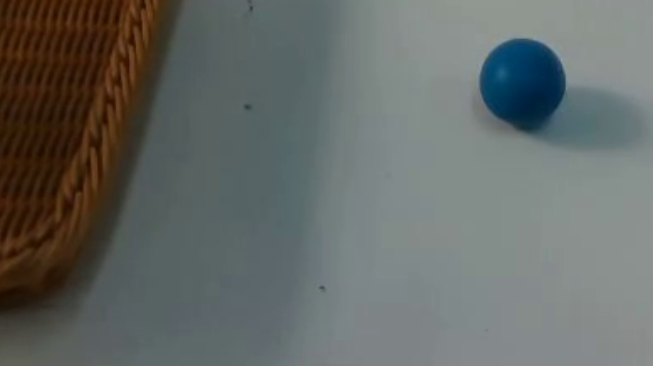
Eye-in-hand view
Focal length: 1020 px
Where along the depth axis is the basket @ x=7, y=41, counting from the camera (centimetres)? 53.0 cm
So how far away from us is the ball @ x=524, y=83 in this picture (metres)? 0.481 m
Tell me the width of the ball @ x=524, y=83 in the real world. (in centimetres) 4.2 cm
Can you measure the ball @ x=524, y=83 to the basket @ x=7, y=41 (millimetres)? 266 mm
